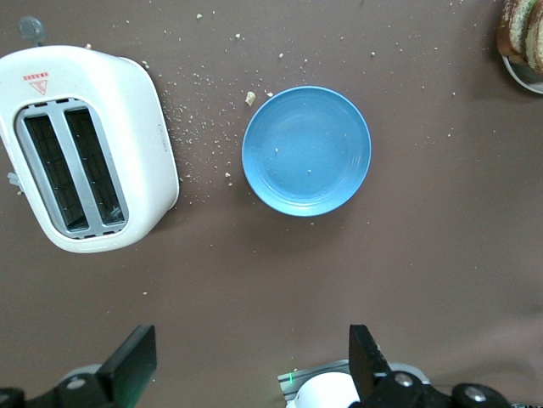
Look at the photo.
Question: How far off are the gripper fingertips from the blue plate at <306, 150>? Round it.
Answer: 0.39 m in a straight line.

